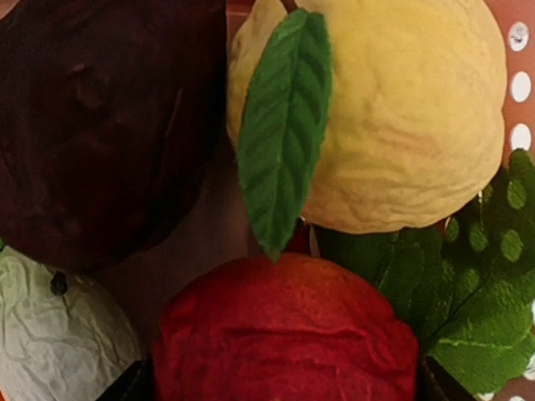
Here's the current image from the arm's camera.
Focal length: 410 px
- If the camera image were flipped horizontally, on which side of the red ball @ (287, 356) would the yellow fruit @ (411, 147) appear, right or left?
- left
- A curtain drawn across the picture starting from the left side would cover which first, the red ball or the yellow fruit @ (411, 147)?
- the red ball
